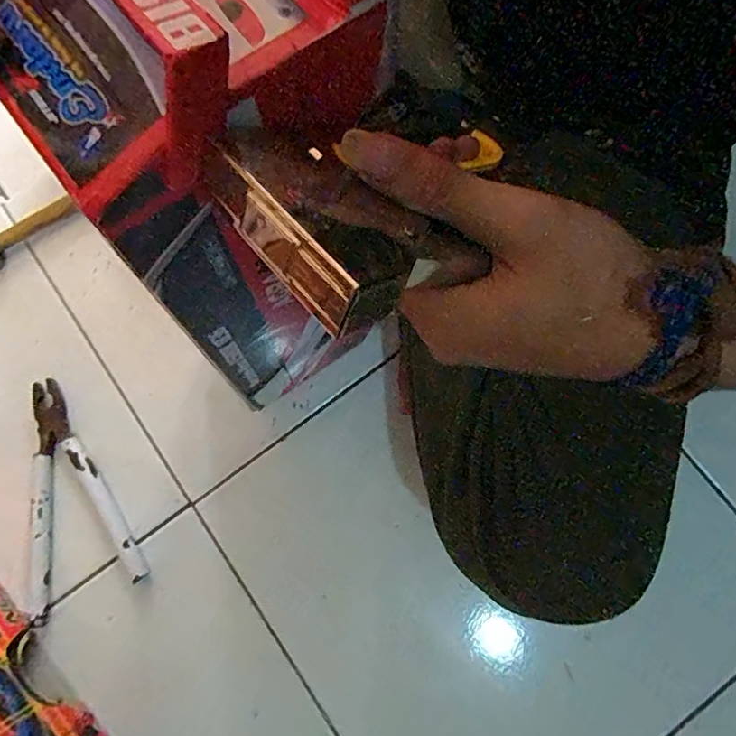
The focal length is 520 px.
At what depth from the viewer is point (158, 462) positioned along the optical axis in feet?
1.686

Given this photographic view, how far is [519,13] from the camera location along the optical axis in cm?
46.7

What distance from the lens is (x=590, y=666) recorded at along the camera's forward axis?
0.462 meters

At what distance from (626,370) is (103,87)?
8.35 inches

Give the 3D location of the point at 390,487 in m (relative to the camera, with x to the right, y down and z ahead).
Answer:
(0.021, 0.112, 0.495)

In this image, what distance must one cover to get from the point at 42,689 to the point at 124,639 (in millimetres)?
81

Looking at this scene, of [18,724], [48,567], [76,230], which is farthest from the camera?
[76,230]

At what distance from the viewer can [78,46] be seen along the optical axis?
187mm

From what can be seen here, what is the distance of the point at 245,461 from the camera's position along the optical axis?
50.9 centimetres

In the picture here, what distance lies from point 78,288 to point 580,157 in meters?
0.523

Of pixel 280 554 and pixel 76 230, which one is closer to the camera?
pixel 280 554

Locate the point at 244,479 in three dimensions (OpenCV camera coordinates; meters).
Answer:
(-0.118, 0.106, 0.506)

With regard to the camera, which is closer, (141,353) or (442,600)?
(442,600)

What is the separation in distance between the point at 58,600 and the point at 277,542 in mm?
204

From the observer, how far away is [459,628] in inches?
18.55

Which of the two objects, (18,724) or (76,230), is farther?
(76,230)

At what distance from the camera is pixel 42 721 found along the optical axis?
0.429 m

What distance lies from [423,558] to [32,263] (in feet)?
1.657

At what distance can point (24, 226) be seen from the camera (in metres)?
0.559

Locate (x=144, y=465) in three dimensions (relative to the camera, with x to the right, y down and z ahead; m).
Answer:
(-0.215, 0.094, 0.513)

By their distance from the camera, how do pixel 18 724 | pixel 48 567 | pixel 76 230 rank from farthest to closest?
pixel 76 230 → pixel 48 567 → pixel 18 724

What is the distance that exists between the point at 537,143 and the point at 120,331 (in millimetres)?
459

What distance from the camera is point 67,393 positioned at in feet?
1.726
